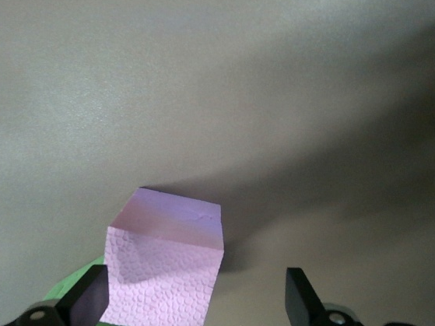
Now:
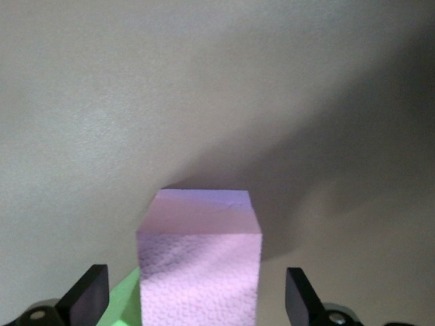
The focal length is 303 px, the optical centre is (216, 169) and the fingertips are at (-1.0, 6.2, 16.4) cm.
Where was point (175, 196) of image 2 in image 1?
[151, 197]
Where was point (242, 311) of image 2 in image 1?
[192, 318]
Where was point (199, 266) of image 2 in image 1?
[160, 269]
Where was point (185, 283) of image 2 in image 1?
[144, 282]
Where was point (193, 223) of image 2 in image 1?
[163, 228]
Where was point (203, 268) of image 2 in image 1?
[164, 272]
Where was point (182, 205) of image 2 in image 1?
[156, 208]
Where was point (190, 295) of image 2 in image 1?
[146, 294]
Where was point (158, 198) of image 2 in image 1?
[135, 196]
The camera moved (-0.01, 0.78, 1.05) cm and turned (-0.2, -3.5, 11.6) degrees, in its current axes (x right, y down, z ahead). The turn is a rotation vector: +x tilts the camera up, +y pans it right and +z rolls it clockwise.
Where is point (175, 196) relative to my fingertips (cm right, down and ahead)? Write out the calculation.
Match in image 1: (151, 197)
Lens distortion: small
With the camera's turn undone = (151, 197) rotated by (0.2, 3.5, -11.6) degrees = (177, 206)
Shift in y = 206 − 196 = 10 px
Pixels from centre = 206 − 169 = 37 px
Depth = (focal length × move down − pixels from centre × move ahead) / shift = (303 × 0.78 − 37 × 1.05) / 10 = (236.34 − 38.85) / 10 = 197.49 / 10 = 19.7 cm
Right of the camera = (x − centre x) × depth / focal length = (175 − 216) × 19.7 / 303 = -2.7 cm
Down from the camera = (y − centre y) × depth / focal length = (196 − 169) × 19.7 / 303 = 1.8 cm
From the fingertips = (right, down, depth) − fingertips = (-2.7, 1.8, 19.7) − (-1.0, 6.2, 16.4) = (-1.7, -4.4, 3.3) cm
Between the fingers? no
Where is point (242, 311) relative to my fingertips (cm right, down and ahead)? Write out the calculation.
Match in image 1: (192, 318)
Lens distortion: small
With the camera's turn undone = (192, 318) rotated by (0.2, 3.5, -11.6) degrees = (241, 317)
Shift in y = 317 − 311 = 6 px, too small to triangulate
Estimated depth ≈ 15.1 cm
Right of the camera = (x − centre x) × depth / focal length = (242 − 216) × 15.1 / 303 = 1.3 cm
Down from the camera = (y − centre y) × depth / focal length = (311 − 169) × 15.1 / 303 = 7.1 cm
From the fingertips = (right, down, depth) − fingertips = (1.3, 7.1, 15.1) − (-1.0, 6.2, 16.4) = (2.3, 0.9, -1.3) cm
Between the fingers? maybe
